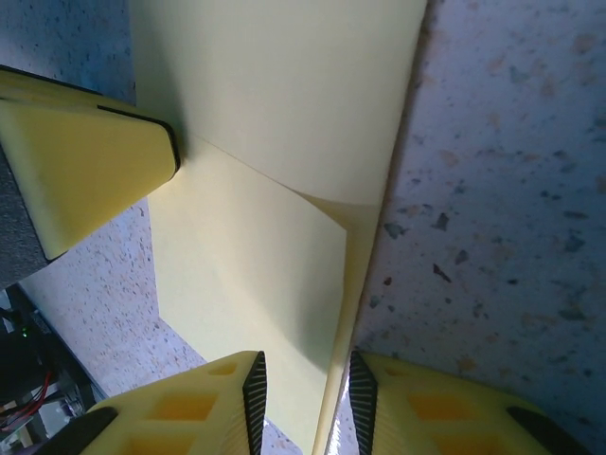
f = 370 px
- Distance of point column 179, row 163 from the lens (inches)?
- 4.5 inches
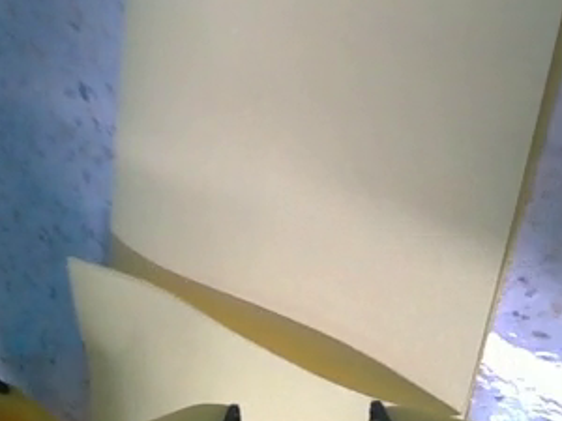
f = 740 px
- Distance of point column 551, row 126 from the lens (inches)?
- 4.3 inches
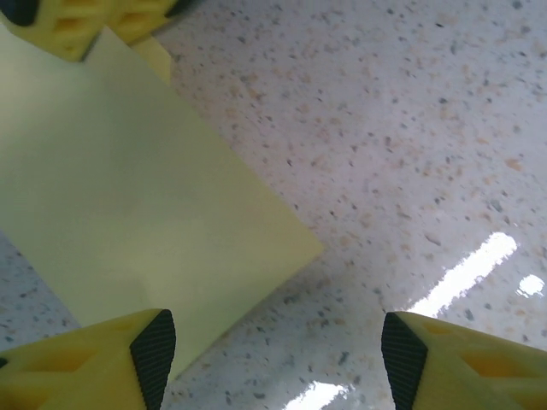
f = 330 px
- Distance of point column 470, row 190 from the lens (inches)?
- 4.8 inches
